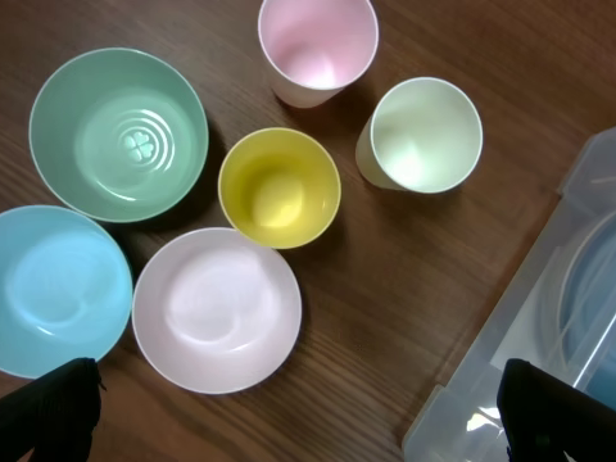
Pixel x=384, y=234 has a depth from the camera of 359 millimeters.
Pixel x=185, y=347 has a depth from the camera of 332 millimeters.
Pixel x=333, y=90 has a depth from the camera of 271 millimeters.
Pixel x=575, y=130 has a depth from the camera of 382 millimeters.
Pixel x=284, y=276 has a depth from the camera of 312 millimeters.
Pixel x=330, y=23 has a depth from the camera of 308 millimeters.
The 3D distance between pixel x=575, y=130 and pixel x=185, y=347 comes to 393 millimeters.
